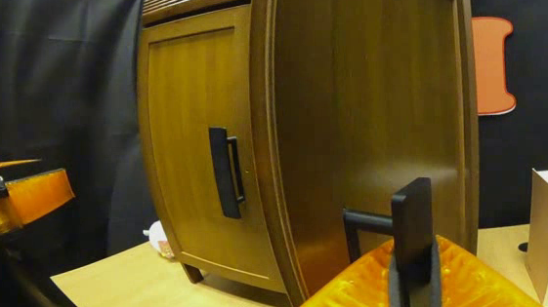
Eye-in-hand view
Prompt: ok so the spot at (369, 23) and the spot at (224, 112), which one is further away from the camera in this shot
Response: the spot at (224, 112)

Prompt: Depth check: is the spot at (210, 117) in front of the spot at (484, 213) from the camera's point of view? Write 1 for yes and 0 for no.
Response: 1

Prompt: Which has the larger distance to the camera, the spot at (183, 86) or the spot at (446, 62)?
Response: the spot at (183, 86)

